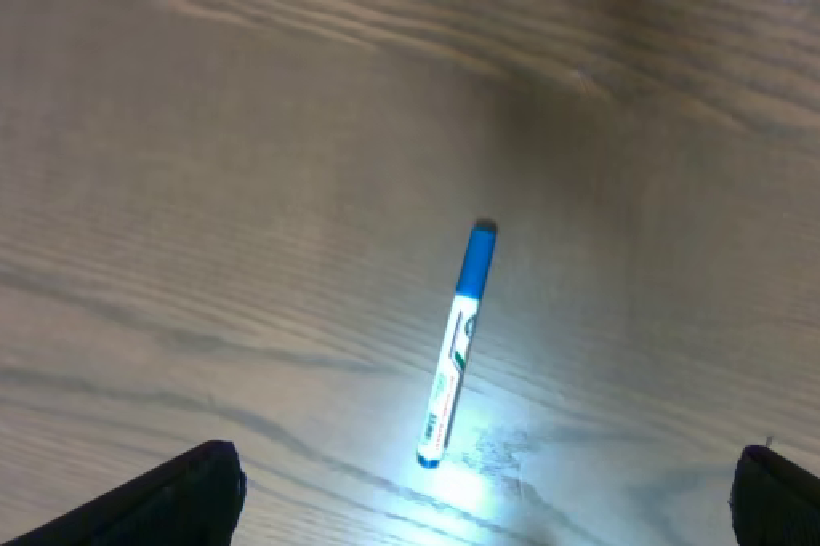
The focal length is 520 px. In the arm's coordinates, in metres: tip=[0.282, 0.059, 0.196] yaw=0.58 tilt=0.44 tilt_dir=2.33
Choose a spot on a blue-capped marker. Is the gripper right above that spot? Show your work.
Blue-capped marker: at (460, 330)
Where the gripper would land: (506, 339)
Gap right in the image ~ -0.024 m
Gap up in the image ~ 0.006 m
Image right, in the arm's axes = (cos(yaw), sin(yaw)) = (cos(0.58), sin(0.58)) = (0.836, 0.548)
Image up, in the arm's axes = (-sin(yaw), cos(yaw)) = (-0.548, 0.836)
Move = gap right * image right + gap up * image up = -0.024 * (0.836, 0.548) + 0.006 * (-0.548, 0.836) = (-0.023, -0.008) m
Goal = tip + move = (0.282, 0.059) + (-0.023, -0.008) = (0.259, 0.051) m
Length of the move = sqrt((-0.023)**2 + (-0.008)**2) = 0.024 m
Lined up (within 0.02 m)? 0.024 >= 0.02, so no
